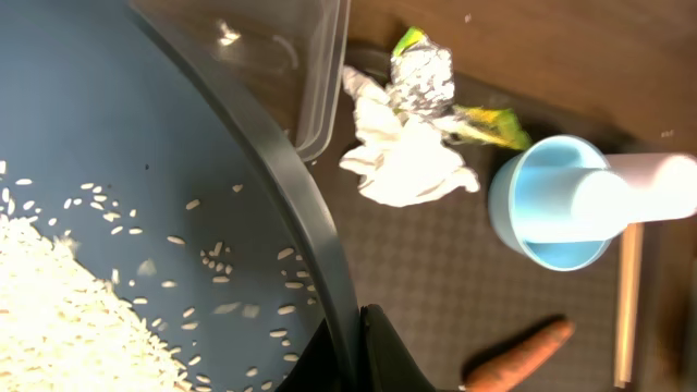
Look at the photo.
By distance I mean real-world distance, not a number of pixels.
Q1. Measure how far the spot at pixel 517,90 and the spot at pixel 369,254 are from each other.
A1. About 23.2 cm.

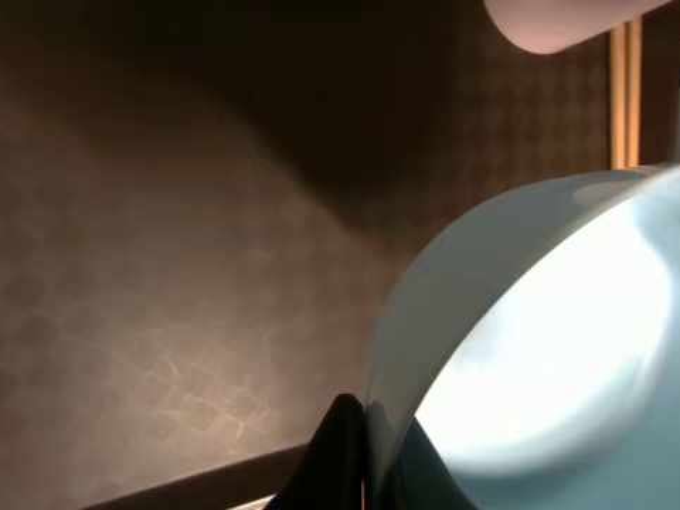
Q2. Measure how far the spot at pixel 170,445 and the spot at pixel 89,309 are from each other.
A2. About 7.1 cm.

